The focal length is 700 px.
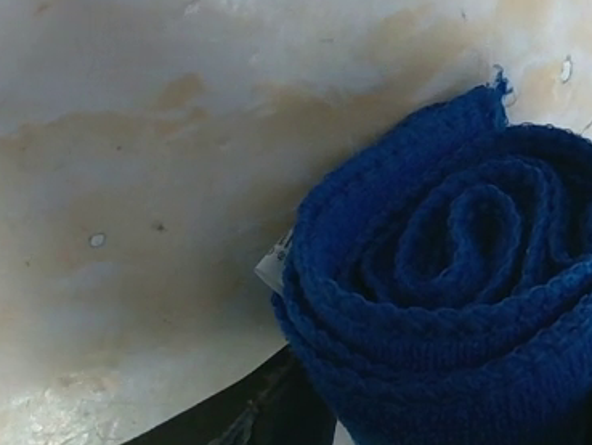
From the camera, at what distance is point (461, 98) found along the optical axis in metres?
0.133

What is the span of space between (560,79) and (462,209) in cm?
4.9

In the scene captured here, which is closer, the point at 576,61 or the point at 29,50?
the point at 29,50

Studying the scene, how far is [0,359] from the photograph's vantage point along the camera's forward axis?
117 millimetres

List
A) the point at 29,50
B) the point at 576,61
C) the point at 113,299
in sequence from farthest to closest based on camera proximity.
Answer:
the point at 576,61
the point at 113,299
the point at 29,50

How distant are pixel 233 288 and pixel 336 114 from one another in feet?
0.121

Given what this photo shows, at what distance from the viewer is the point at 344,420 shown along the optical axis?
11.5cm

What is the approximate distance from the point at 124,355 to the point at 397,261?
0.050 m

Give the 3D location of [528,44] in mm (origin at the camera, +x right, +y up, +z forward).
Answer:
(48, 37, 138)

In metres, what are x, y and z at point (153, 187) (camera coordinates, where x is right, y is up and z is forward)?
(-0.021, 0.005, 0.115)

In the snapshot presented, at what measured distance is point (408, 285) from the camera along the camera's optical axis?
0.117 m

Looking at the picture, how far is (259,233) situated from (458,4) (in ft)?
0.181

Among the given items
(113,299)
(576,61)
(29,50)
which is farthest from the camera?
(576,61)

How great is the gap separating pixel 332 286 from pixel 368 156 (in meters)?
0.028

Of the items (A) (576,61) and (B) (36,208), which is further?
(A) (576,61)

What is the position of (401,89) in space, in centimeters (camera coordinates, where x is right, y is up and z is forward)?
(2.0, 2.5, 12.8)

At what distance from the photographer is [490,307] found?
0.343 feet

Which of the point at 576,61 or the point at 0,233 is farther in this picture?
the point at 576,61

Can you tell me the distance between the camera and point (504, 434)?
108 millimetres

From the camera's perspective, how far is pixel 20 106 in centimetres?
10.0

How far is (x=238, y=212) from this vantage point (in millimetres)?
125

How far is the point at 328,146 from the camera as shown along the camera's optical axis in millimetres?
127

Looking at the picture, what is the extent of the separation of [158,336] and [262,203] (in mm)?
30
